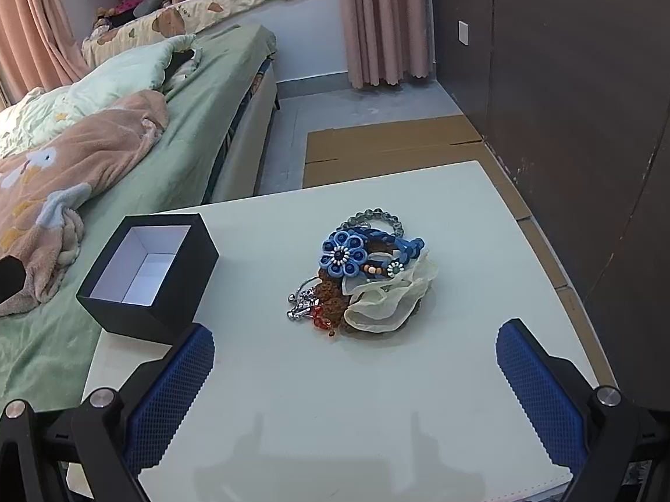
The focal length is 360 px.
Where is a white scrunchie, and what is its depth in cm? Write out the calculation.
Position in the image: (381, 305)
Edges: (345, 312), (431, 282)
Size in the image = sqrt((431 - 345)^2 + (312 - 282)^2) = 91 px
True size: about 7.0 cm
Depth = focal length * true size / size in the image = 360 * 7.0 / 91 = 27.7 cm
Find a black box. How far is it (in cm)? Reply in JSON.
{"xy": [142, 287], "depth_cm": 34.0}
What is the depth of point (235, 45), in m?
1.180
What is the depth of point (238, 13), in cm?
150.8
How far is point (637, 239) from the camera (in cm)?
52.7
